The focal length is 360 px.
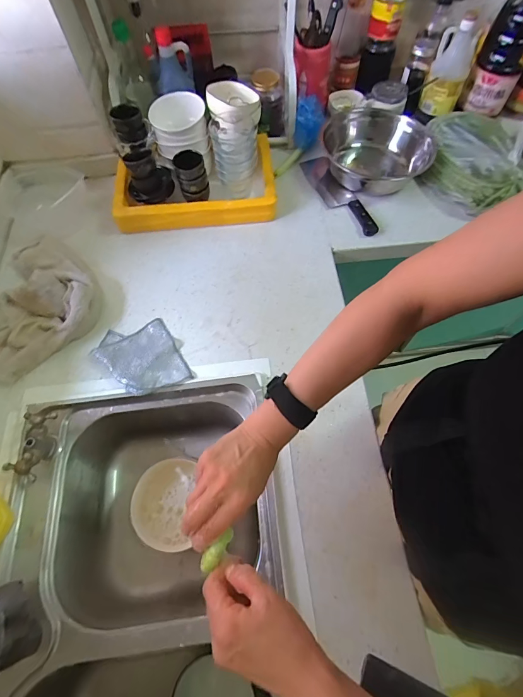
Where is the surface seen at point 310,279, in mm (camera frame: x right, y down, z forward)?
(99, -140, 711)

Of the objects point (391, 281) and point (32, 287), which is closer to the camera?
point (391, 281)

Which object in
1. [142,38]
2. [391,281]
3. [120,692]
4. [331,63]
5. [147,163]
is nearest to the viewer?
[391,281]

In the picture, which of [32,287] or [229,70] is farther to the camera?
[229,70]

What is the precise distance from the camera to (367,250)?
2.460ft

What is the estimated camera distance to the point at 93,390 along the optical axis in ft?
2.01

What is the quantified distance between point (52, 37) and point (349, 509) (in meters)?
0.94

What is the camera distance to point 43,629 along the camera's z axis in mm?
473

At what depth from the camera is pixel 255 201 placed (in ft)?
2.43

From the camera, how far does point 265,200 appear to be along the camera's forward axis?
744 millimetres

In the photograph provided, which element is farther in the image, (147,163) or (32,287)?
(147,163)

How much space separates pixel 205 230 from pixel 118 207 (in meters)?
0.18

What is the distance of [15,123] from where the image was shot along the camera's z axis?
2.459 feet

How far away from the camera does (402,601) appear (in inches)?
18.41

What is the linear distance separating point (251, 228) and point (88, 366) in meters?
0.43

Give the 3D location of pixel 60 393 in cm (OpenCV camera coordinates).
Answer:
(-33.5, 7.4, 60.3)

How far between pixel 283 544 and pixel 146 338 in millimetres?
409

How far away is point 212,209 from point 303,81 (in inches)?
17.85

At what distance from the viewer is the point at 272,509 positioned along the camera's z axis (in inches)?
20.79

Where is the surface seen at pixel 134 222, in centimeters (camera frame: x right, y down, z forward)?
(-26.3, -26.2, 73.9)

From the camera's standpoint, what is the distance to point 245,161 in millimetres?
685

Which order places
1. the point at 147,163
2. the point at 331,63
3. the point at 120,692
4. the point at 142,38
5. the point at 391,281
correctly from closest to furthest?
the point at 391,281 → the point at 120,692 → the point at 147,163 → the point at 142,38 → the point at 331,63

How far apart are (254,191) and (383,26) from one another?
542mm
